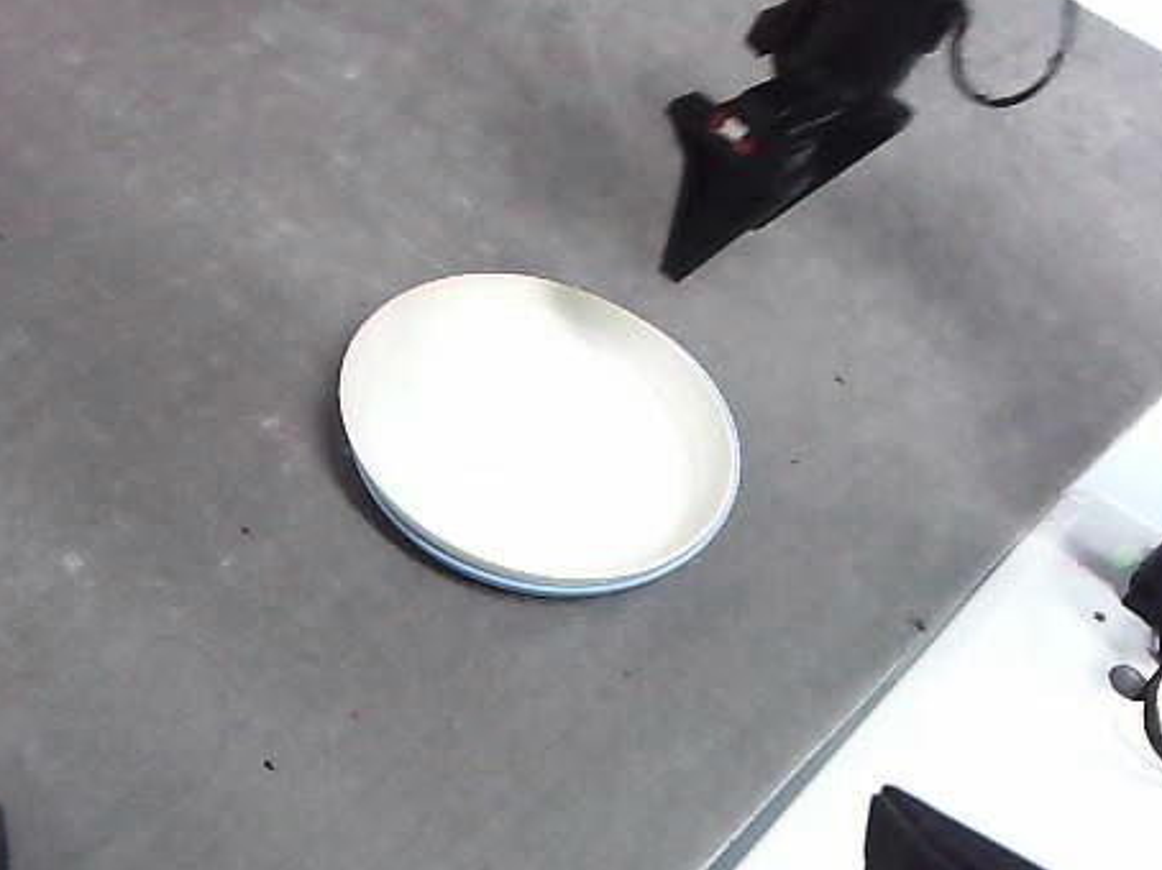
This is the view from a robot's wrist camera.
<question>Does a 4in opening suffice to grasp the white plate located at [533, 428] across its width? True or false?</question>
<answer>false</answer>
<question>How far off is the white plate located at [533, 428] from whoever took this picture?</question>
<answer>60.4cm</answer>
